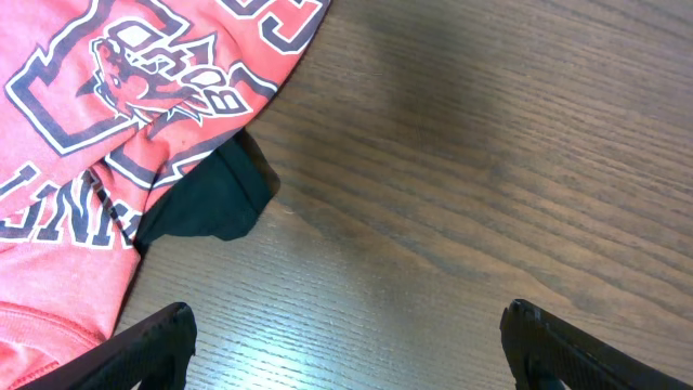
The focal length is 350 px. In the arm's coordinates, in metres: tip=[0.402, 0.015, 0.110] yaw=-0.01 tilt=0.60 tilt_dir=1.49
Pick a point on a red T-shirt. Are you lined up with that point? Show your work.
Red T-shirt: pixel (138, 77)
Going straight down, the gripper lands at: (336, 279)
Gap right in the picture ≈ -0.115 m
Gap up in the picture ≈ 0.113 m
Picture right, in the arm's axes = (cos(yaw), sin(yaw)) = (cos(-0.01), sin(-0.01)) = (1.000, -0.010)
Picture up, in the arm's axes = (-sin(yaw), cos(yaw)) = (0.010, 1.000)
Move = gap right × picture right + gap up × picture up = -0.115 × (1.000, -0.010) + 0.113 × (0.010, 1.000) = (-0.114, 0.114) m
New position = tip + move = (0.402, 0.015) + (-0.114, 0.114) = (0.288, 0.129) m
Distance to move = √((-0.114)² + 0.114²) = 0.161 m
Lined up (within 0.02 m)? 0.161 ≥ 0.02, so no
